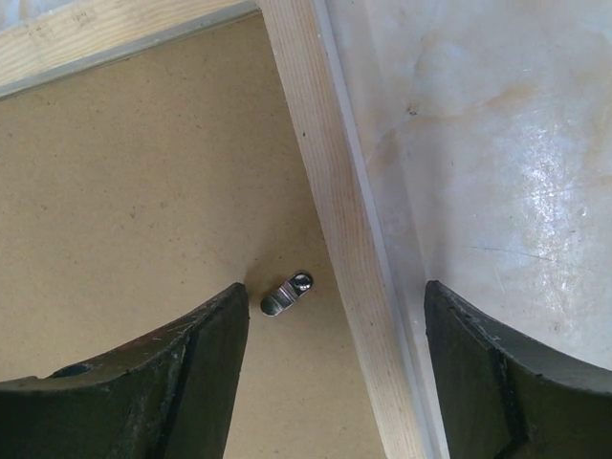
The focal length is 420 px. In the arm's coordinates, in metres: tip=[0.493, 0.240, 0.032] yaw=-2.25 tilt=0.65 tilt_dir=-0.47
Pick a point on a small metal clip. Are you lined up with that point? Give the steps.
Small metal clip: at (295, 287)
Spot straight below the gripper: (336, 288)
Offset right in the image ≈ -0.016 m
Offset up in the image ≈ 0.000 m
Image right, in the arm's axes = (cos(yaw), sin(yaw)) = (cos(-2.25), sin(-2.25)) = (-0.628, -0.778)
Image up, in the arm's axes = (-sin(yaw), cos(yaw)) = (0.778, -0.628)
Move = offset right * image right + offset up * image up = -0.016 * (-0.628, -0.778) + 0.000 * (0.778, -0.628) = (0.010, 0.012) m
Goal = tip + move = (0.493, 0.240) + (0.010, 0.012) = (0.503, 0.252) m
Distance to move = sqrt(0.010^2 + 0.012^2) = 0.016 m
Lined up (within 0.02 m)? 0.016 < 0.02, so yes
